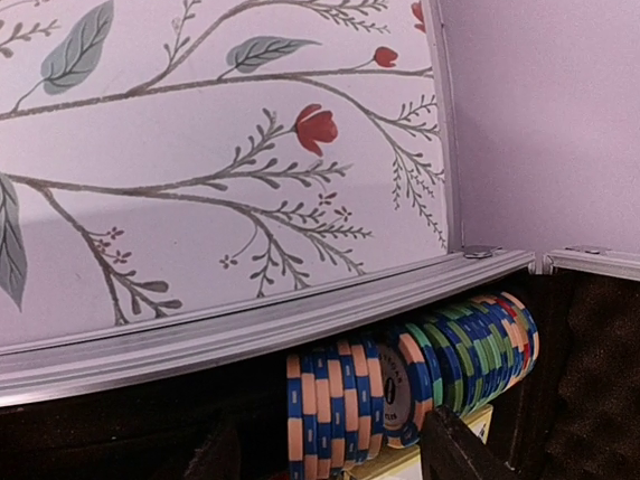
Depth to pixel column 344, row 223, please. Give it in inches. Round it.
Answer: Pixel column 344, row 223 sits about 5 in away.
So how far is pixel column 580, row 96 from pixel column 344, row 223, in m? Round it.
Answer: About 0.13 m apart.
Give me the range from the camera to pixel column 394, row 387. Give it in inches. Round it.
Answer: That's 4 in.
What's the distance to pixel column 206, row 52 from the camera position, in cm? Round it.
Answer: It's roughly 10 cm from the lens.
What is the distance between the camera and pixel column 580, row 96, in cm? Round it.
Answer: I'd say 14 cm.
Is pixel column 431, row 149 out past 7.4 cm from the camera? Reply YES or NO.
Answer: YES.
